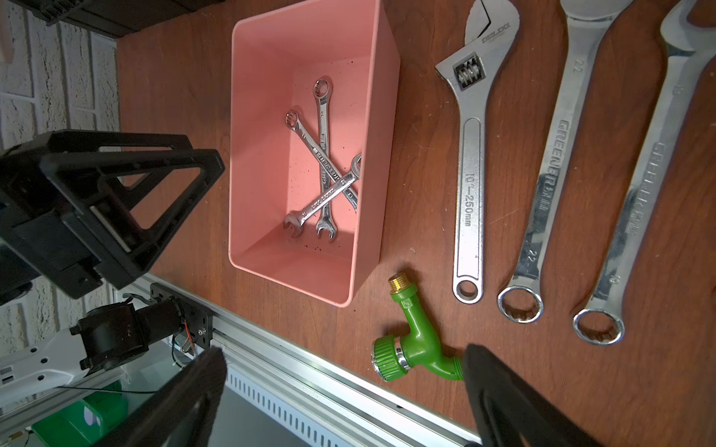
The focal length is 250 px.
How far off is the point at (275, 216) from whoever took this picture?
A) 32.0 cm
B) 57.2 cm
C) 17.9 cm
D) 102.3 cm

A) 32.0 cm

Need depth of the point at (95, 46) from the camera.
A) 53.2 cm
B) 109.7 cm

A) 53.2 cm

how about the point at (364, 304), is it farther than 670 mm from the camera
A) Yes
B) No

B) No

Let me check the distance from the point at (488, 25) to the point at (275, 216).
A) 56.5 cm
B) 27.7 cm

B) 27.7 cm

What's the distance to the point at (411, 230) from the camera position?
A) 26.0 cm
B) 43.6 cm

A) 26.0 cm

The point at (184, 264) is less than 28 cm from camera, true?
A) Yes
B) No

B) No

